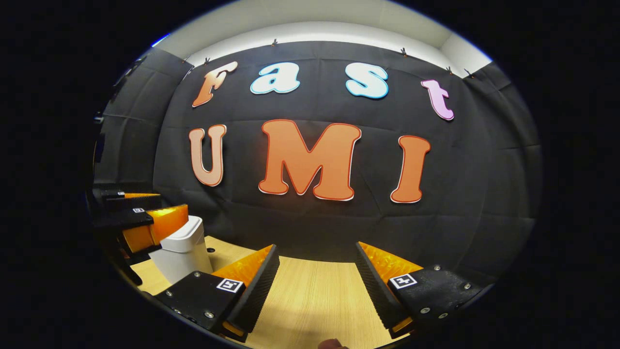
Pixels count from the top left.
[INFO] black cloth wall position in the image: x=310, y=218
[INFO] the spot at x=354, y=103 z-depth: 48.9 centimeters
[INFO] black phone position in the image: Not found
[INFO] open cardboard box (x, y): Can't see any open cardboard box
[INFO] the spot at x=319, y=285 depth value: 44.7 centimeters
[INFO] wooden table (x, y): x=315, y=290
